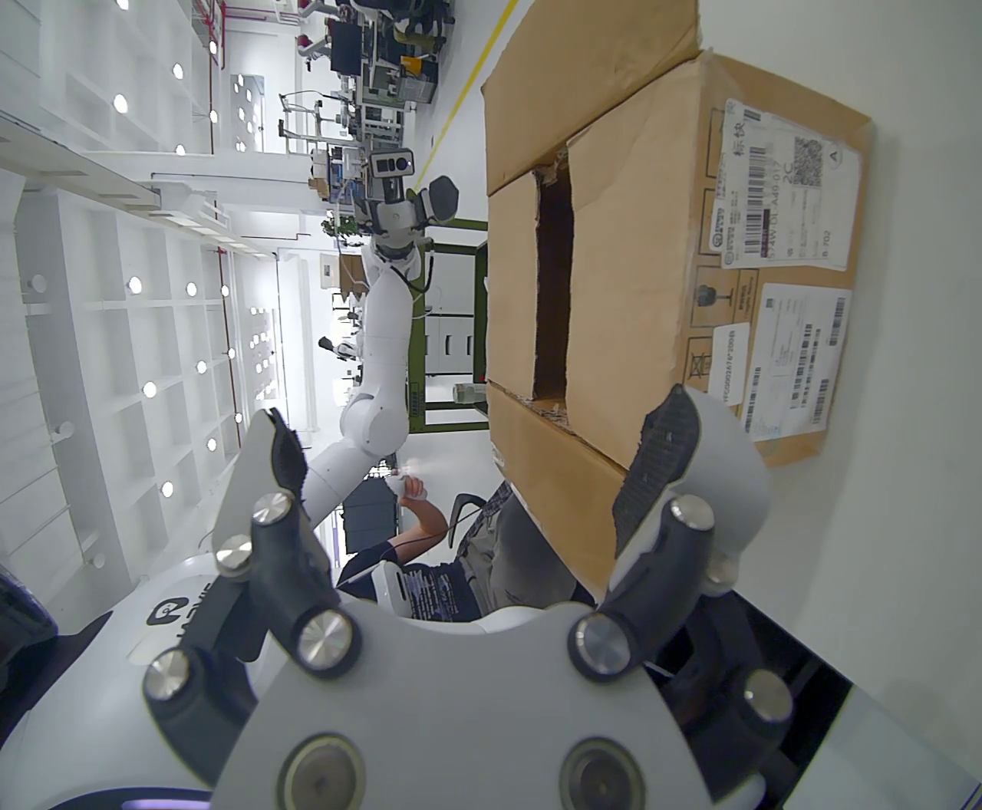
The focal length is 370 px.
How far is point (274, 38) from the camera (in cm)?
540.2
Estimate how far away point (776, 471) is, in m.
0.294
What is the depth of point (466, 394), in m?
1.425
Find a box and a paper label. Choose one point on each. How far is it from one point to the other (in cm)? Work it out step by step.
Box: at (635, 271), depth ≈ 22.8 cm
Paper label: at (785, 181), depth ≈ 19.1 cm
Offset in the image plane ≈ 8.8 cm
Depth offset = 22.8 − 19.1 = 3.7 cm
Distance = √(offset in the image plane² + depth offset²) = √(8.8² + 3.7²) = 9.5 cm
